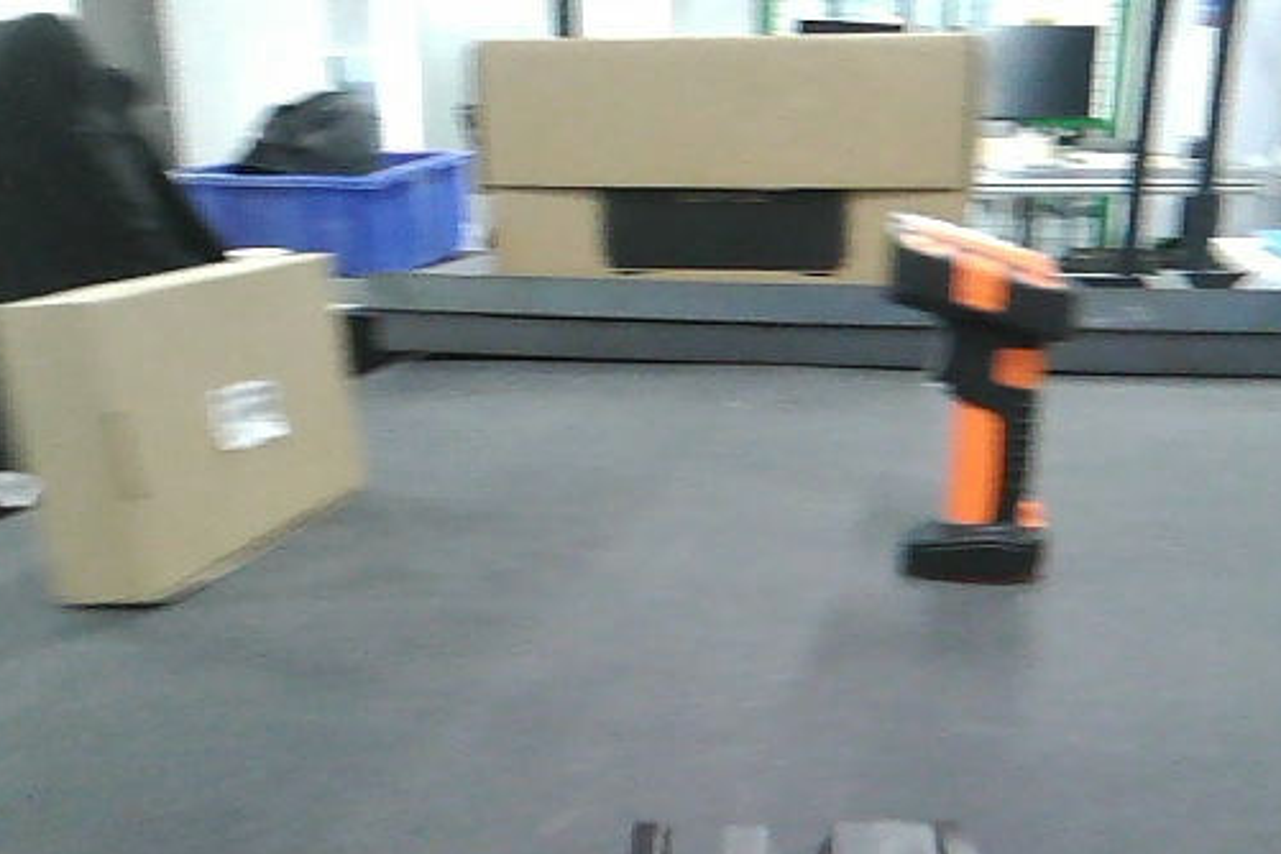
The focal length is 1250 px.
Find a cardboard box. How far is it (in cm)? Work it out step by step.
Position in the image: (175, 402)
Endpoints: (153, 277), (213, 575)
Size in pixels = √((213 − 153)² + (575 − 277)²) = 304 px
Real size ≈ 15.9 cm
Depth = focal length × real size / size in pixels = 1250 × 15.9 / 304 = 65.4 cm
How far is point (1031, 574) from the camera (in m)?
0.649
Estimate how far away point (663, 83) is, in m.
1.193
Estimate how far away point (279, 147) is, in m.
1.998
